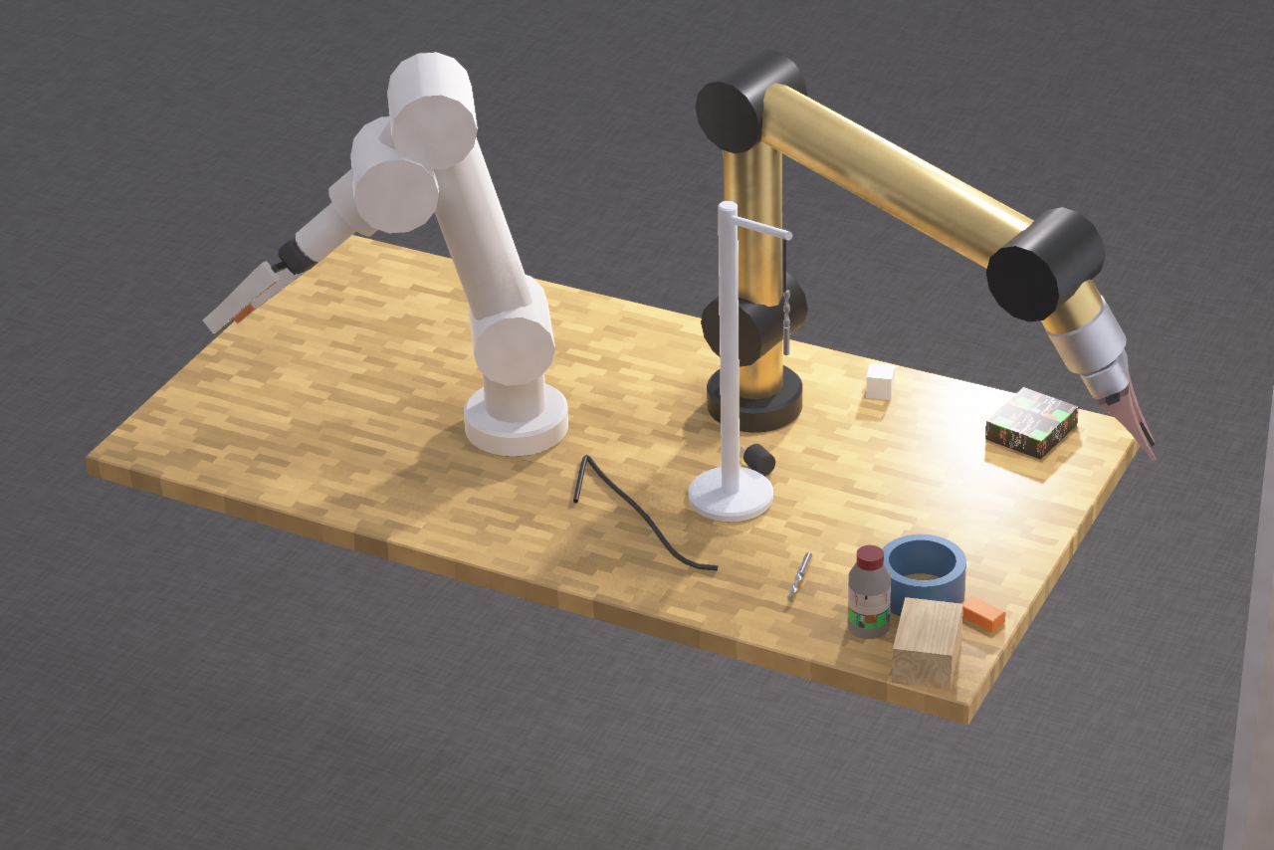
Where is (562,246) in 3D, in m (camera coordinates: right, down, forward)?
(-0.141, -0.339, 5.827)

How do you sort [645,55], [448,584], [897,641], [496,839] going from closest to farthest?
1. [897,641]
2. [496,839]
3. [448,584]
4. [645,55]

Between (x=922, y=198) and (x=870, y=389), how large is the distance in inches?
19.00

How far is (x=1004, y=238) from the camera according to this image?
3.299 metres

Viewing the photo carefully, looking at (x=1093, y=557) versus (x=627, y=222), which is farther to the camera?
(x=627, y=222)

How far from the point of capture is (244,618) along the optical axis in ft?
16.071

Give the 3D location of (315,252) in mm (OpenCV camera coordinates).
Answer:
(-375, -201, 3573)

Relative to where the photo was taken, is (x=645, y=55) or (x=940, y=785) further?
(x=645, y=55)

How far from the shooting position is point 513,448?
12.180ft

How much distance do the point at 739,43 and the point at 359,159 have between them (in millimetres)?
3067

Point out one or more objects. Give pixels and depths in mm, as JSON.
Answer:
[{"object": "block", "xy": [880, 381], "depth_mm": 3793}]

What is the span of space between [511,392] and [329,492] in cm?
24.8

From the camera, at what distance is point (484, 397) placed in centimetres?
377.0

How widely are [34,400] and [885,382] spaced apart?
7.029ft

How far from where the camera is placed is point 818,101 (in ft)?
20.600

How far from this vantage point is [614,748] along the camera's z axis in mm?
4611

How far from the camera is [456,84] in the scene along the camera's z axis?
3486 mm

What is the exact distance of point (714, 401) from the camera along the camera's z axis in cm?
375.9
